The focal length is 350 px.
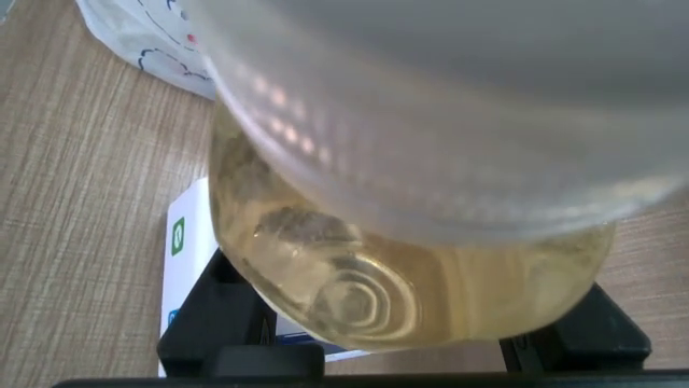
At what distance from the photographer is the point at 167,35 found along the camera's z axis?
8.30 inches

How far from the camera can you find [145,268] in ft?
0.562

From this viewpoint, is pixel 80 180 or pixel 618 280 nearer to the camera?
pixel 80 180

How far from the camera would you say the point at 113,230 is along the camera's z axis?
169mm

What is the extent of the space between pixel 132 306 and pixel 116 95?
0.114 metres

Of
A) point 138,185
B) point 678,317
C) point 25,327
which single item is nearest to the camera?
point 25,327

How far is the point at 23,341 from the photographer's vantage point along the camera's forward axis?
0.451 ft

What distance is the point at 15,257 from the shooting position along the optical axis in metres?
0.145

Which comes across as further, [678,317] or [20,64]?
[678,317]

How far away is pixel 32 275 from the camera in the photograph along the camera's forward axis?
0.146 meters

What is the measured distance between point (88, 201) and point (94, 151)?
27 mm

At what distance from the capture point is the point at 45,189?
0.520 feet

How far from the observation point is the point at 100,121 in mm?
183

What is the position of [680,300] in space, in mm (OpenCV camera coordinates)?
(275, 88, 284)

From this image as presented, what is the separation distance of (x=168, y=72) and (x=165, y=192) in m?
0.080

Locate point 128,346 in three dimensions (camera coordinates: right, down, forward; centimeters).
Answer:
(-9.7, 7.0, 15.7)

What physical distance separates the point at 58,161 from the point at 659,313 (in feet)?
1.410

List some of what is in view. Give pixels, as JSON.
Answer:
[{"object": "scanner", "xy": [190, 268]}, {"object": "bottle", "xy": [432, 216]}]
